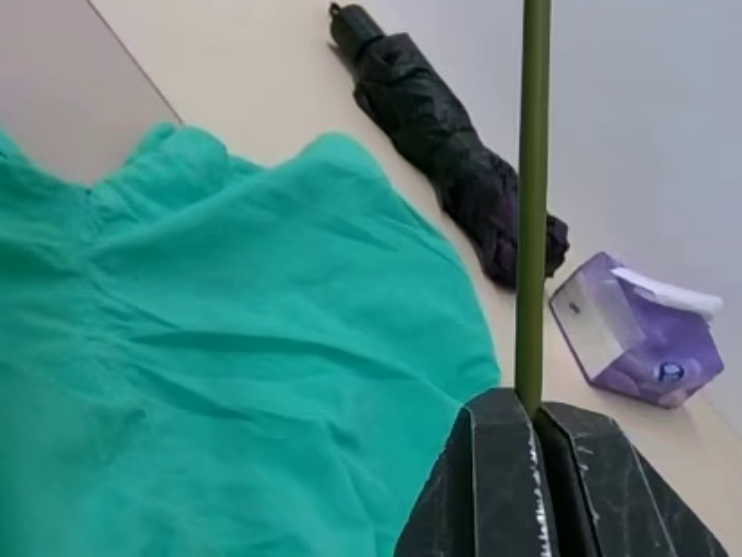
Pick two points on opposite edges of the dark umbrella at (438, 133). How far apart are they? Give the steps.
Real span ~ 6.0 cm
Opposite edges: (406, 158), (466, 113)
Apparent span = sqrt((466 - 406)**2 + (158 - 113)**2) = 75 px
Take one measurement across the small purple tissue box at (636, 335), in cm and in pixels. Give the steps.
Real span ~ 8.4 cm
Opposite edges: (614, 390), (657, 283)
Apparent span = sqrt((657 - 614)**2 + (390 - 283)**2) = 115 px
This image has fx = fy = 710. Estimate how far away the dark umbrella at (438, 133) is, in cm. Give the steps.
Distance from the camera = focal length * real span / apparent span = 710 * 6.0 / 75 = 56.8 cm
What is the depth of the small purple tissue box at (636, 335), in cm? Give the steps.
Distance from the camera = focal length * real span / apparent span = 710 * 8.4 / 115 = 51.9 cm
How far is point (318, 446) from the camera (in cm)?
28.7
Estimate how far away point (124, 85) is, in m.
0.383
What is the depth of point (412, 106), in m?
0.555
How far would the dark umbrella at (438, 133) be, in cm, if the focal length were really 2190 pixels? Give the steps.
Distance from the camera = focal length * real span / apparent span = 2190 * 6.0 / 75 = 175.2 cm
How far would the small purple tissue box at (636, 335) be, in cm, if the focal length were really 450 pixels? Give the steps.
Distance from the camera = focal length * real span / apparent span = 450 * 8.4 / 115 = 32.9 cm
